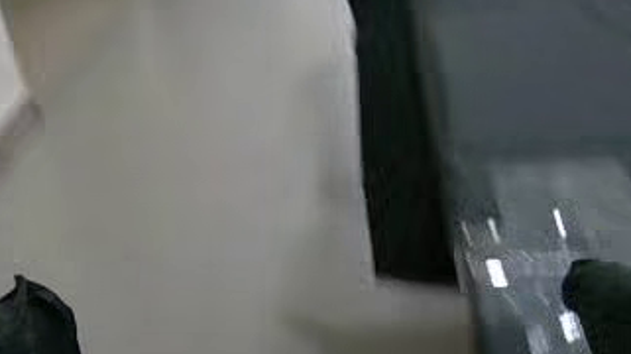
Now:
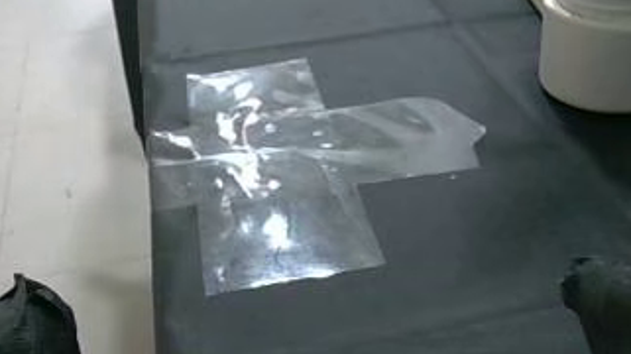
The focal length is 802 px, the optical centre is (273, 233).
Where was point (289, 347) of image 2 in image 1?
out of view
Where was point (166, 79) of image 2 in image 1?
[468, 167]
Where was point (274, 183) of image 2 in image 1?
hidden
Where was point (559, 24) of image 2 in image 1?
out of view
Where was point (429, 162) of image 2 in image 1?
out of view
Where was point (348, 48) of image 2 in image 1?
out of view
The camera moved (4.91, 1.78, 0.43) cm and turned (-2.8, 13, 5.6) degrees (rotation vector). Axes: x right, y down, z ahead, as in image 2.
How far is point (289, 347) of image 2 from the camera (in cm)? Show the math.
In image 1: out of view, so can't triangulate
Estimated depth ≈ 22.0 cm
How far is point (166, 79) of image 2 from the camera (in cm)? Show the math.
In image 1: (468, 167)
Lens distortion: small
With the camera's turn undone = (468, 167) rotated by (2.8, -13, -5.6) degrees = (274, 120)
Shift in x = 274 - 166 = 108 px
Pixels from centre = 274 - 273 = 1 px
Depth = (focal length * move right - pixels from centre * move ahead) / shift = (802 * 4.91 - 1 * 0.43) / 108 = (3937.82 - 0.43) / 108 = 3937.39 / 108 = 36.5 cm
